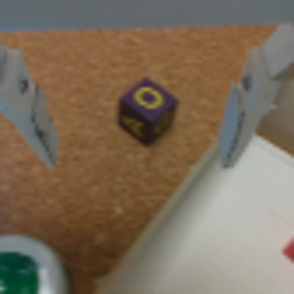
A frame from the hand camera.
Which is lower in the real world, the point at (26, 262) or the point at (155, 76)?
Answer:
the point at (155, 76)
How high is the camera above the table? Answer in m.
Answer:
~0.259 metres
